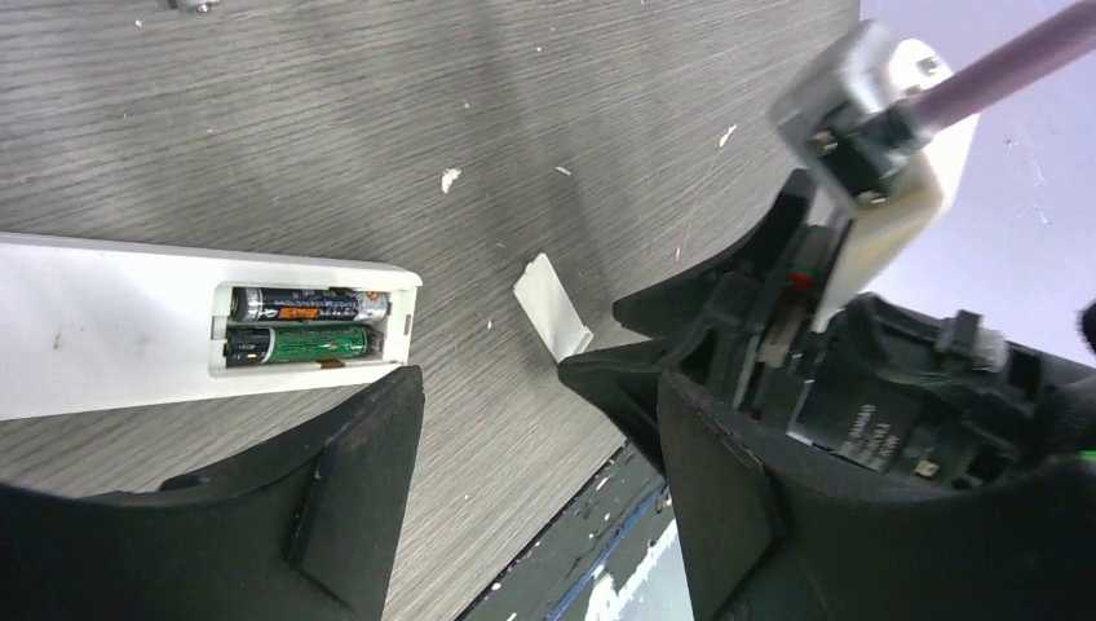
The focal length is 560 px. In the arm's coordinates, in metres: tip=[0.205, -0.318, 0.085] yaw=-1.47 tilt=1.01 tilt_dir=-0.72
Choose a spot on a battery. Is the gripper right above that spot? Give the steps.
Battery: pixel (303, 343)
Going straight down, the gripper lands at: (412, 340)
Error right in the picture ≈ -0.037 m
Error up in the picture ≈ 0.008 m
Picture right, in the arm's axes = (cos(yaw), sin(yaw)) = (cos(-1.47), sin(-1.47)) = (0.101, -0.995)
Picture up, in the arm's axes = (-sin(yaw), cos(yaw)) = (0.995, 0.101)
Move = error right × picture right + error up × picture up = -0.037 × (0.101, -0.995) + 0.008 × (0.995, 0.101) = (0.004, 0.038) m
Target = tip + move = (0.205, -0.318) + (0.004, 0.038) = (0.209, -0.280) m
Length of the move = √(0.004² + 0.038²) = 0.038 m
Lined up (within 0.02 m)? 0.038 ≥ 0.02, so no
